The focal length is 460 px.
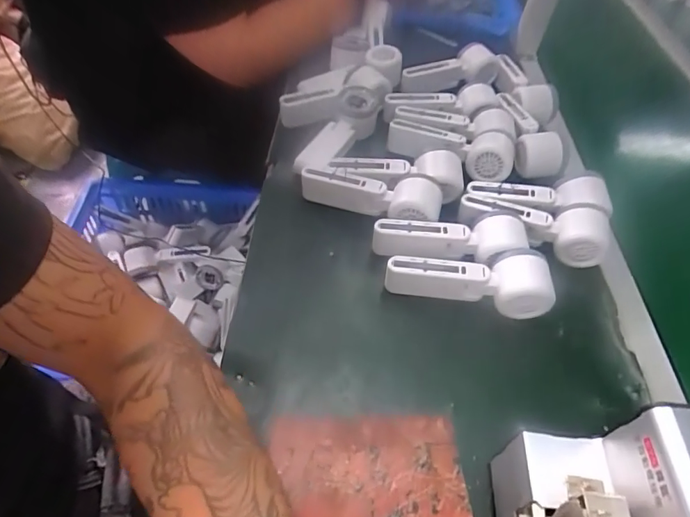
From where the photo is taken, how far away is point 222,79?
0.721m

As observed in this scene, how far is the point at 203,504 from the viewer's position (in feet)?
0.833

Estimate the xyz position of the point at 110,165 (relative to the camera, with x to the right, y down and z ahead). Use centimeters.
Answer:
(-49.5, -19.6, 96.8)

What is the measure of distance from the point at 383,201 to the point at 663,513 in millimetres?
357

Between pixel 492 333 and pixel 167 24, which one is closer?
pixel 492 333

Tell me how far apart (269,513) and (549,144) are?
0.516m

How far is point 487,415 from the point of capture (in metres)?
0.414

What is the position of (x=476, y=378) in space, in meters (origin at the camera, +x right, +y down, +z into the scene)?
(0.123, 0.112, 0.429)

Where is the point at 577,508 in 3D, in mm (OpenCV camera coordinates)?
(142, 152, 279)

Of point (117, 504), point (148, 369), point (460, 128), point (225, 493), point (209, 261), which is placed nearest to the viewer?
point (225, 493)

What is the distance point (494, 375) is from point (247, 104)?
551 millimetres

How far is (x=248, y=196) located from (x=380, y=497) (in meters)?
0.711

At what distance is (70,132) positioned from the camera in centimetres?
95.9

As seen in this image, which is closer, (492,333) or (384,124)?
(492,333)

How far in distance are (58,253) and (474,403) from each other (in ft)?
1.151

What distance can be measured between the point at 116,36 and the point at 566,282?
860 millimetres

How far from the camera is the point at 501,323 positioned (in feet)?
1.510

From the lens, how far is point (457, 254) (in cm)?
48.6

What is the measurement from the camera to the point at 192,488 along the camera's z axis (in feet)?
0.845

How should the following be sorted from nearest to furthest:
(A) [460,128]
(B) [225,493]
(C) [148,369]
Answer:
(B) [225,493] → (C) [148,369] → (A) [460,128]

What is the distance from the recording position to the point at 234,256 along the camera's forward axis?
0.923 meters

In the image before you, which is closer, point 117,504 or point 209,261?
point 117,504

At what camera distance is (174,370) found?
0.950ft
